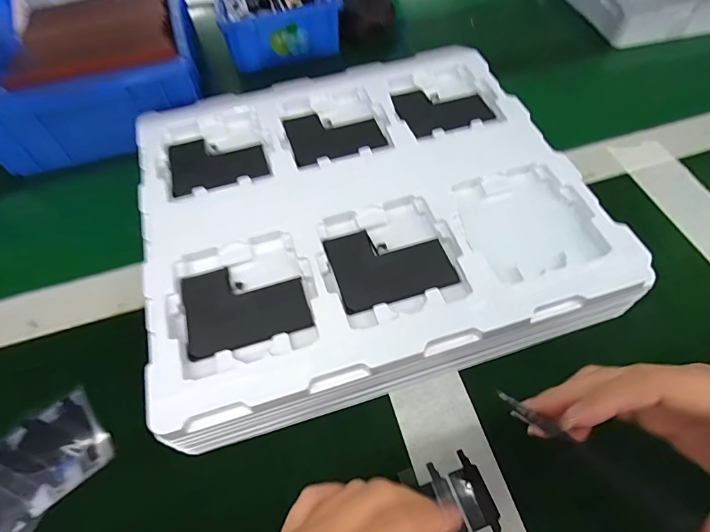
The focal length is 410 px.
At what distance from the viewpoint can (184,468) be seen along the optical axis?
30.5 centimetres

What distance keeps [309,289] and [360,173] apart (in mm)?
106

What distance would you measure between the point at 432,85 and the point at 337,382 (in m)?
0.287

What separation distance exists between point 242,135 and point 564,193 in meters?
0.265

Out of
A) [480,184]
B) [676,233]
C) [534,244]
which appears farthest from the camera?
[676,233]

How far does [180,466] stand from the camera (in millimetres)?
305

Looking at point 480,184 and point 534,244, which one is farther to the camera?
point 480,184

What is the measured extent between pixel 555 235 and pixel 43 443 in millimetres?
368

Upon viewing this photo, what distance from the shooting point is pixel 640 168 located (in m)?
0.381

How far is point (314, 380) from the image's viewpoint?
23.4 centimetres

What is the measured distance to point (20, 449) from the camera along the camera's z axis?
0.267 metres

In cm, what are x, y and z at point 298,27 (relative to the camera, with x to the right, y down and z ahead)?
(-6.2, -26.0, 45.1)

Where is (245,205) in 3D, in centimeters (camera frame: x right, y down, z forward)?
(-8.2, -4.5, 31.1)

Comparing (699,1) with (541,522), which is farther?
(699,1)

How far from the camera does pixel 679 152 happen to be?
0.386 m

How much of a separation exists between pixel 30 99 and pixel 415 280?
365mm

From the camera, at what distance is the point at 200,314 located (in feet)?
0.875

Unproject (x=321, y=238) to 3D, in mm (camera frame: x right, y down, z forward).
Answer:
(-24, -20, 294)

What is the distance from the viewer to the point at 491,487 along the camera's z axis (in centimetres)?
25.1

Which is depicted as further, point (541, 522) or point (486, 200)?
point (486, 200)

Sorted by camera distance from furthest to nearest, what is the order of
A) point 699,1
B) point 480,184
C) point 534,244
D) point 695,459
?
point 699,1 → point 480,184 → point 534,244 → point 695,459

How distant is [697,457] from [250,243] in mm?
293

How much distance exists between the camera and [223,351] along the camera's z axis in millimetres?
252
